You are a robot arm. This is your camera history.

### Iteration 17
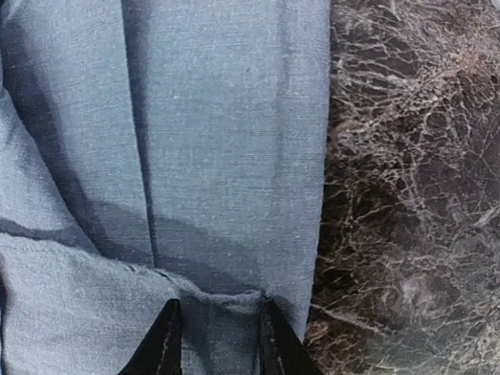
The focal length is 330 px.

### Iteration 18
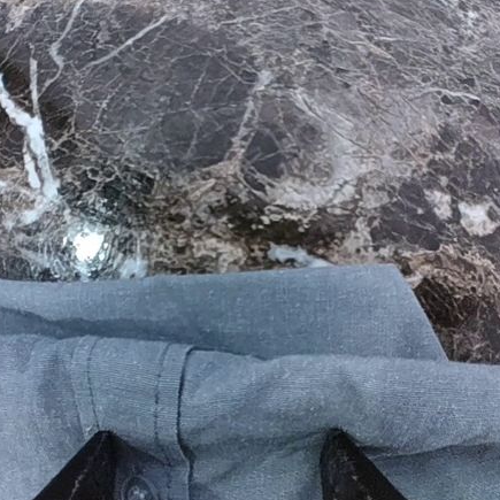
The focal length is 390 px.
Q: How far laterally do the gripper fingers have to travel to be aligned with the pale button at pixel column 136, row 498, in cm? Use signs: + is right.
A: -2.2
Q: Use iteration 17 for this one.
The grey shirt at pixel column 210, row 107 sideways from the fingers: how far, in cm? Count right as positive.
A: -0.4
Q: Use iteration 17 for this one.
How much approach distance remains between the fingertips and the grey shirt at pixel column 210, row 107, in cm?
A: 3.5
